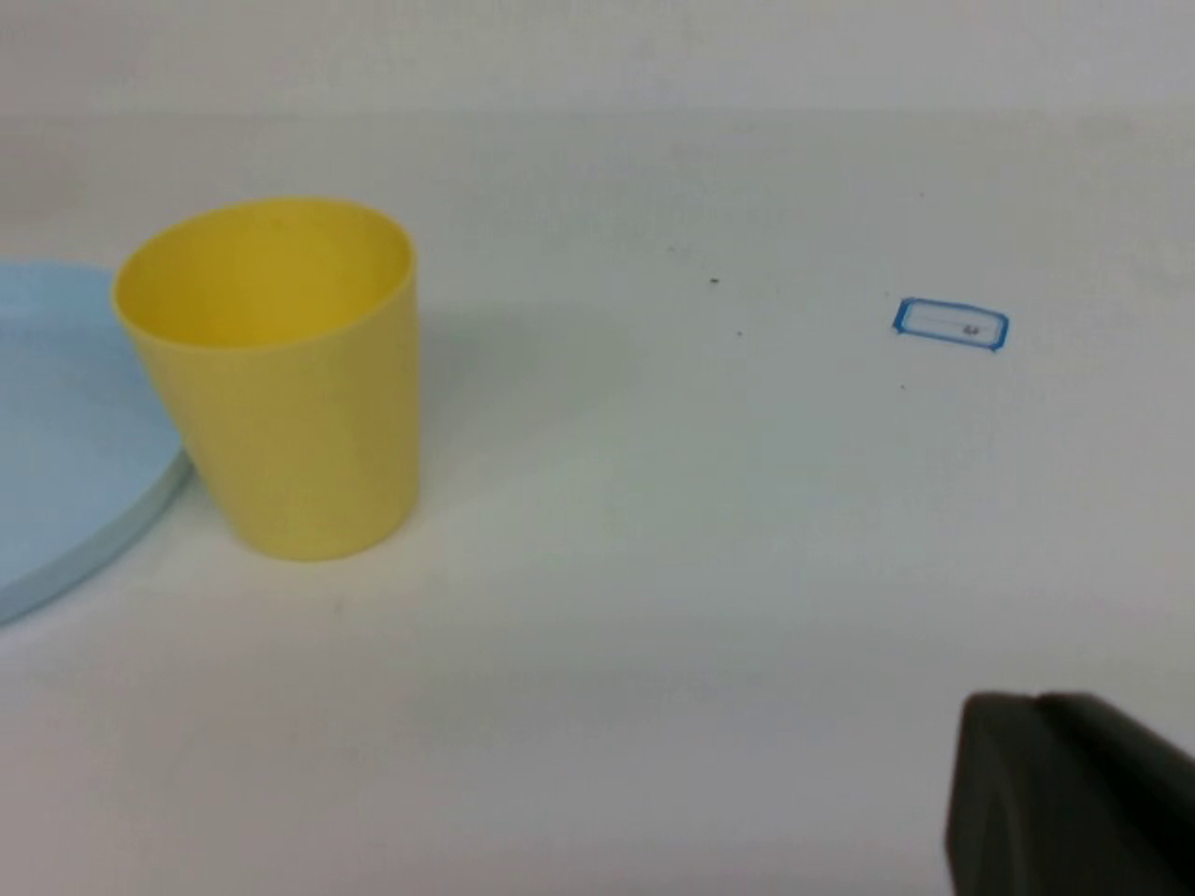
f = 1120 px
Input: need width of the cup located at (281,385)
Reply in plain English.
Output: To grasp the cup located at (281,385), the gripper must open about 6.7 centimeters.
